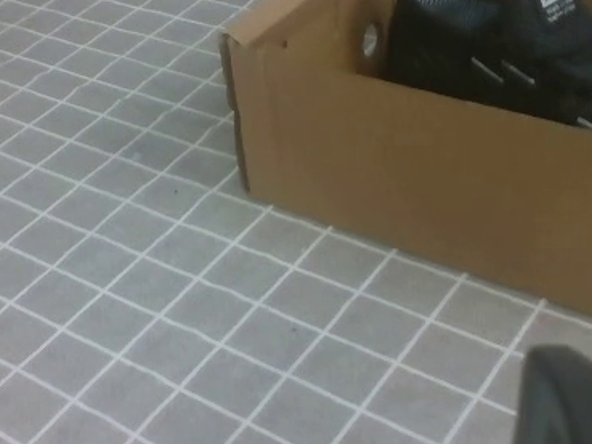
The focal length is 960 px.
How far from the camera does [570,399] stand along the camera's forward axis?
0.340 ft

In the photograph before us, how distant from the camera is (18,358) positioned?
58.2cm

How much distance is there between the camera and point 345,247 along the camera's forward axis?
635mm

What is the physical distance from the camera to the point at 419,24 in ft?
2.267

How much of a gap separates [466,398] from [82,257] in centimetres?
27.6

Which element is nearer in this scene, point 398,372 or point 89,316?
point 398,372

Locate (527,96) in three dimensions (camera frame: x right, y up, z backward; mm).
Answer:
(152, 83, -657)

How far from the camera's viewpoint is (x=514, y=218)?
0.556 meters

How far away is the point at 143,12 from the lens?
925mm

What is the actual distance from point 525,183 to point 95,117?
39.0 cm

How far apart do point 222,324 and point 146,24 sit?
16.32 inches

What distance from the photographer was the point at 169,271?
63.2cm

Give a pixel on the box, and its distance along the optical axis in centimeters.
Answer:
[469,181], 55.7 centimeters

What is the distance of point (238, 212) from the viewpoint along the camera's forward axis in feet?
2.211

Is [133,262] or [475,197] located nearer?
[475,197]

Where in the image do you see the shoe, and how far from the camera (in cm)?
[549,55], 63.5 cm

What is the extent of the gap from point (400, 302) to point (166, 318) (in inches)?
5.70

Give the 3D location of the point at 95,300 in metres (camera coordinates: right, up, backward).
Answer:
(-0.130, -0.051, -0.616)

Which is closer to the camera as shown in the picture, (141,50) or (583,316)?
(583,316)
